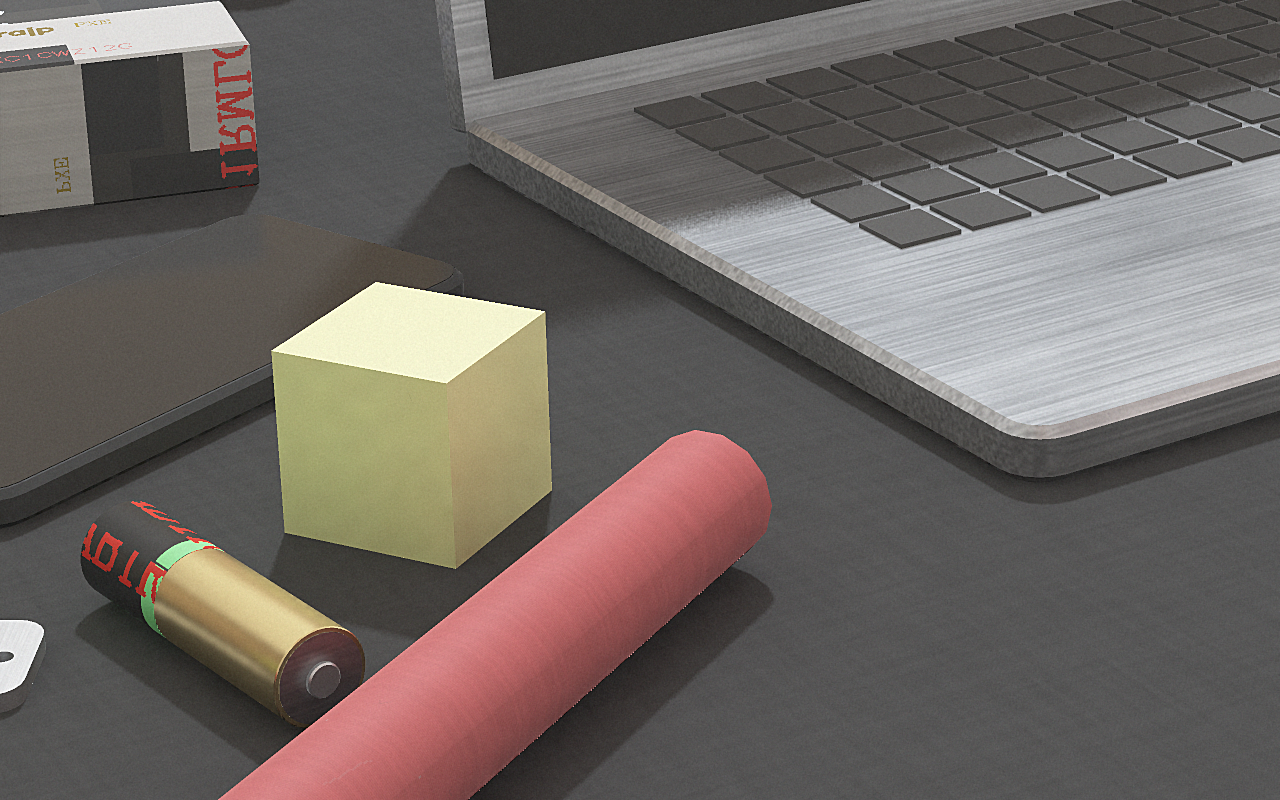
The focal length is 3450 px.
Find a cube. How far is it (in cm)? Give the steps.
Pixel: (413, 423)
Edge pixels: (277, 430), (548, 420)
Size in the image = √((548 − 277)² + (430 − 420)²) = 271 px
True size ≈ 5.2 cm
Distance from the camera = focal length × true size ÷ size in the image = 3450 × 5.2 ÷ 271 = 66.2 cm
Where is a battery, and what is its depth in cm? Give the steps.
Pixel: (222, 612)
Edge pixels: (192, 655), (250, 569)
Size in the image = √((250 − 192)² + (655 − 569)²) = 104 px
True size ≈ 1.8 cm
Distance from the camera = focal length × true size ÷ size in the image = 3450 × 1.8 ÷ 104 = 59.7 cm
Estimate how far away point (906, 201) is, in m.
0.768
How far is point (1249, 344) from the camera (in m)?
0.689
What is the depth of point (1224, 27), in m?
0.875
